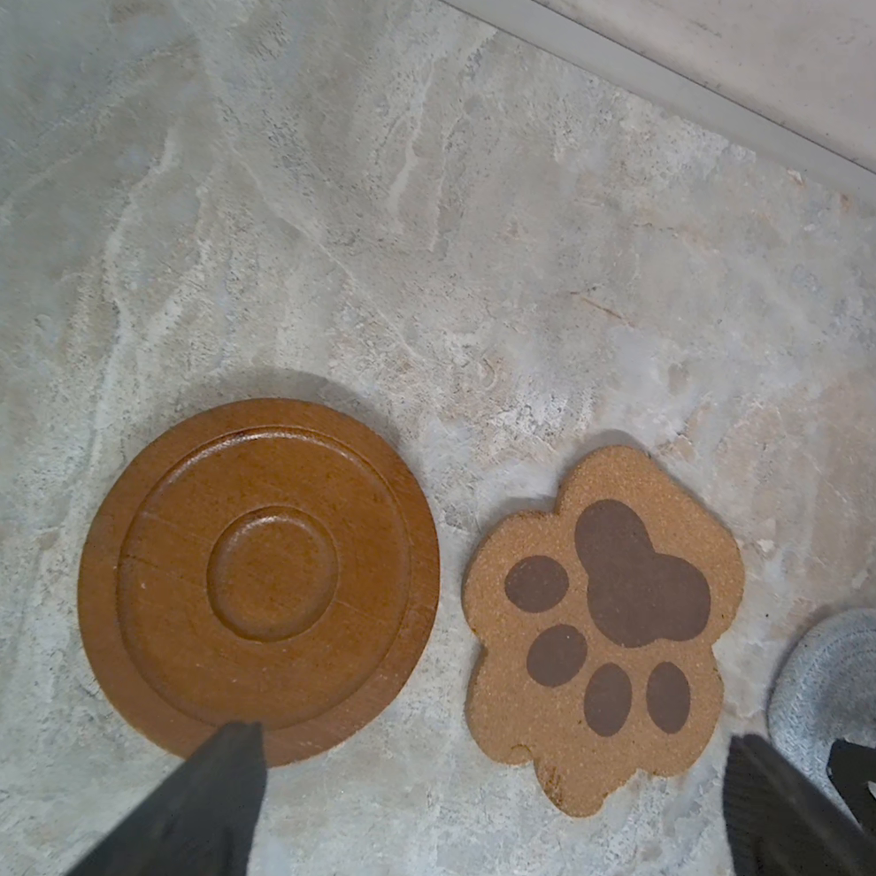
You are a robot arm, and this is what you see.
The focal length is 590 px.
If the camera pans left, will the brown disc drift toward the middle of the frame?
Yes
Is the brown disc closer to the image's right edge than to its left edge?
No
